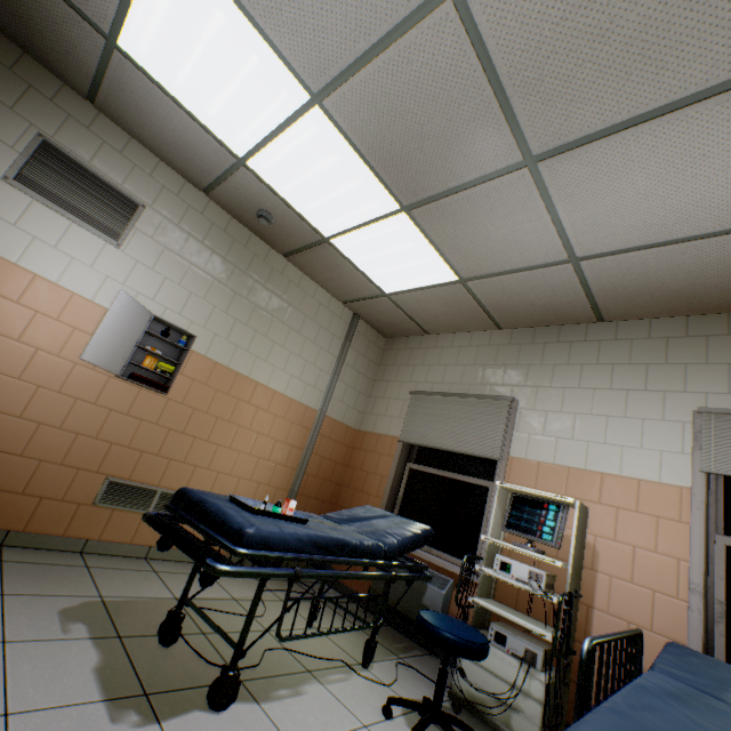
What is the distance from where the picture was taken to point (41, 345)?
2.76 m

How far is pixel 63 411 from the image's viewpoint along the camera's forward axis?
285cm

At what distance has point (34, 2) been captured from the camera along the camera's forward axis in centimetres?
232

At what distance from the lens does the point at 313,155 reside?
276 centimetres

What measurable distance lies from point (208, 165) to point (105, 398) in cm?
218

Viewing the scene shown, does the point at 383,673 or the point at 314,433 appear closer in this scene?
the point at 383,673

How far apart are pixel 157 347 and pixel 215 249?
45.0 inches

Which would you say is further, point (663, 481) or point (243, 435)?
point (243, 435)

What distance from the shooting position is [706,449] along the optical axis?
8.60 ft

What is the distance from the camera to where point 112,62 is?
254 cm

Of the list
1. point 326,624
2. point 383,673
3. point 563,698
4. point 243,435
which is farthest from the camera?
point 243,435

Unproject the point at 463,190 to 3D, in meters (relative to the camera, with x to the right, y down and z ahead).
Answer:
(0.71, -1.27, 2.64)

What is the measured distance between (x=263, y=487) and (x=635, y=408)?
3687mm

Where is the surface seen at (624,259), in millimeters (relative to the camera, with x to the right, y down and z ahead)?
(1955, -798, 2762)

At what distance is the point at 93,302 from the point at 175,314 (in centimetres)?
63

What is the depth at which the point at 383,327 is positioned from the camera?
5184mm

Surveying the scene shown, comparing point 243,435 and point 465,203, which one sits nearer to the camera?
point 465,203

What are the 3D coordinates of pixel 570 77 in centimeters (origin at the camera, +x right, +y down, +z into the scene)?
(102, -143, 181)

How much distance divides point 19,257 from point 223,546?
105 inches

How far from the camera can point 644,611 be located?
252cm

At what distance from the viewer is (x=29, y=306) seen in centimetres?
271

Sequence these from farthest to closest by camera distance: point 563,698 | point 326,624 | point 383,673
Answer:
point 326,624 > point 383,673 > point 563,698

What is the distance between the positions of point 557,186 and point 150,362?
342 cm
